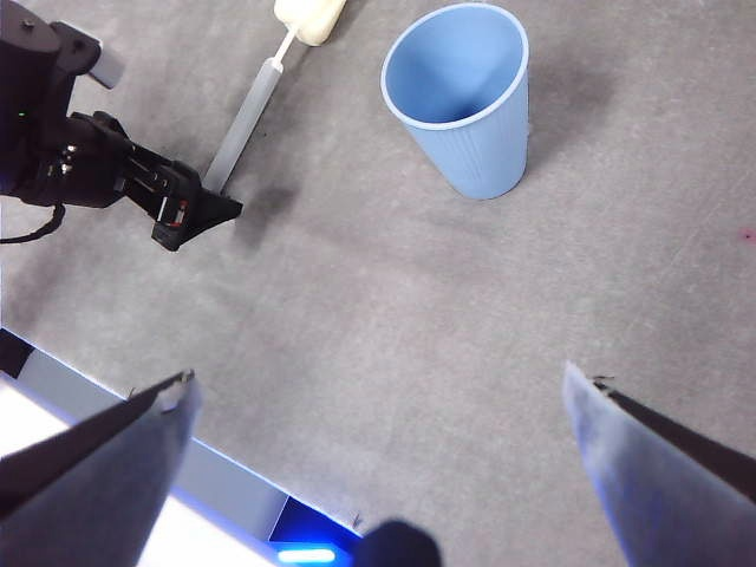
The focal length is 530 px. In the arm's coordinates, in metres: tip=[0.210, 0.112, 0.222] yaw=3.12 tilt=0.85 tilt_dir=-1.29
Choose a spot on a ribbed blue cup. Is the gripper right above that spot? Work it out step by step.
Ribbed blue cup: pixel (455, 70)
Going straight down, the gripper lands at: (499, 467)
Offset right in the picture ≈ 0.002 m
Offset up in the picture ≈ 0.237 m
Picture right, in the arm's axes = (cos(yaw), sin(yaw)) = (cos(3.12), sin(3.12)) = (-1.000, 0.022)
Picture up, in the arm's axes = (-sin(yaw), cos(yaw)) = (-0.022, -1.000)
Move = offset right × picture right + offset up × picture up = 0.002 × (-1.000, 0.022) + 0.237 × (-0.022, -1.000) = (-0.007, -0.237) m
Goal = tip + move = (0.210, 0.112) + (-0.007, -0.237) = (0.203, -0.125) m
Length of the move = √((-0.007)² + (-0.237)²) = 0.237 m
Lined up (within 0.02 m)? 0.237 ≥ 0.02, so no
